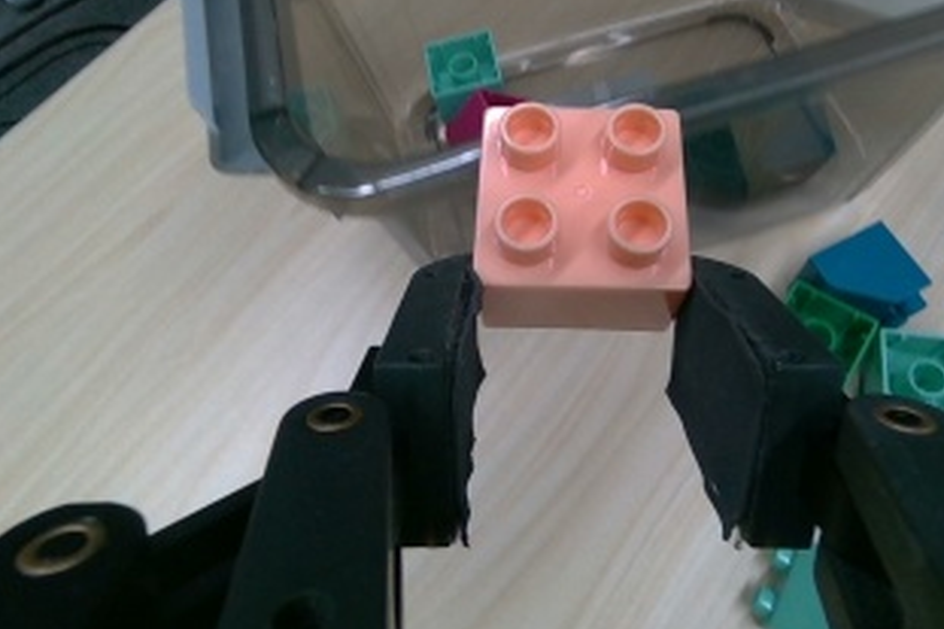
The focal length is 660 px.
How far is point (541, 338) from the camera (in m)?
0.270
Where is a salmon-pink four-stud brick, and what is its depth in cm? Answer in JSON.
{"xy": [581, 262], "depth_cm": 9.7}
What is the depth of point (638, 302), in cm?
10.0
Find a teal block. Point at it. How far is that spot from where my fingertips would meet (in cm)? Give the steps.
Where the fingertips would meet: pixel (581, 317), depth ≈ 11.2 cm
Teal block: pixel (462, 62), depth ≈ 29.6 cm
Forward = object depth - fingertip depth = 29.6 - 11.2 = 18.4 cm
Right of the fingertips ≈ -3.6 cm
Down from the fingertips ≈ -10.4 cm
Distance = sqrt(forward^2 + right^2 + down^2) = sqrt(18.4^2 + (-3.6)^2 + (-10.4)^2) = 21.4 cm
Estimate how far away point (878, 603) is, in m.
0.065
